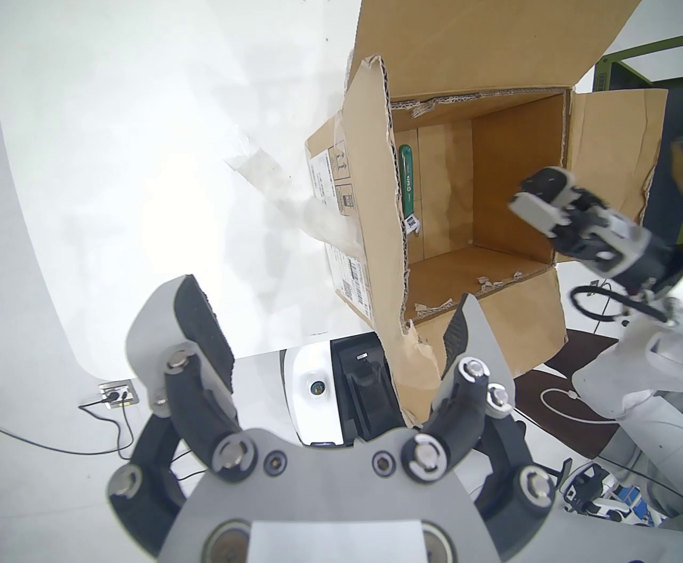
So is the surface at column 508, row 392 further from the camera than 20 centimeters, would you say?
No

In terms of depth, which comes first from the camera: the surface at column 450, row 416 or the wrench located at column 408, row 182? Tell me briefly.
The surface at column 450, row 416 is nearer the lens.

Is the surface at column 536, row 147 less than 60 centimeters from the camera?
Yes

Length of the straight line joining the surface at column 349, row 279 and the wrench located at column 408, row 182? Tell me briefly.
approx 20.3 centimeters

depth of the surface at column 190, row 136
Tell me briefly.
31.0 centimeters, roughly.

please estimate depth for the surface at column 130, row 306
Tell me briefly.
34.7 centimeters.

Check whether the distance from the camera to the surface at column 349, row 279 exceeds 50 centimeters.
No

